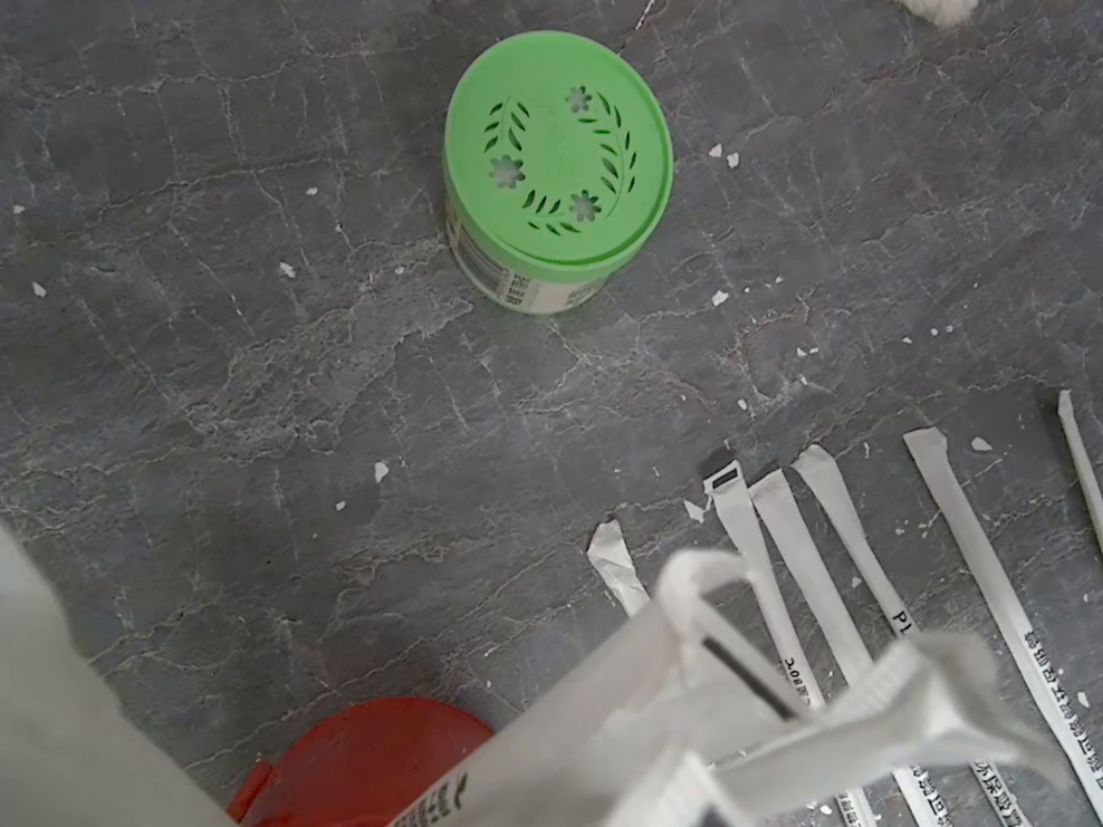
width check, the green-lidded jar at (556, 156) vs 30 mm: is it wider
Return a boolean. True
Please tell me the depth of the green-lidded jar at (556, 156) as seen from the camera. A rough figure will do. About 22 cm
